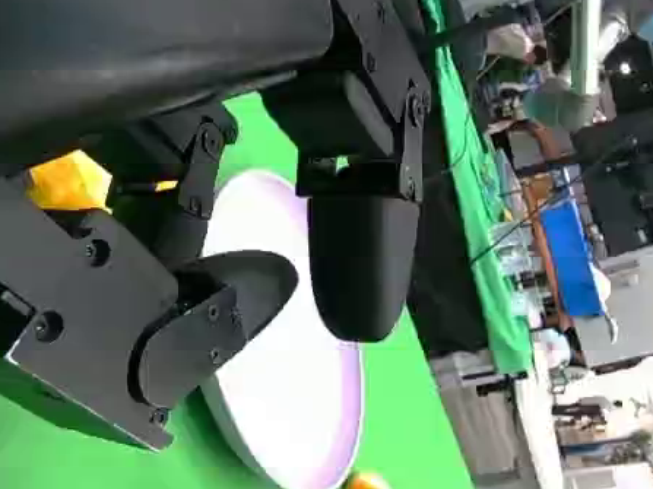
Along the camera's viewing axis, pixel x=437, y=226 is 109.3 cm out.
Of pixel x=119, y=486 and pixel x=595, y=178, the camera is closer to pixel x=119, y=486.
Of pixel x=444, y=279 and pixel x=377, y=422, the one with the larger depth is pixel x=444, y=279.
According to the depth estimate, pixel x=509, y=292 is 115.1 cm from the camera.
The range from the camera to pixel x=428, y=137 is 103.9 cm.
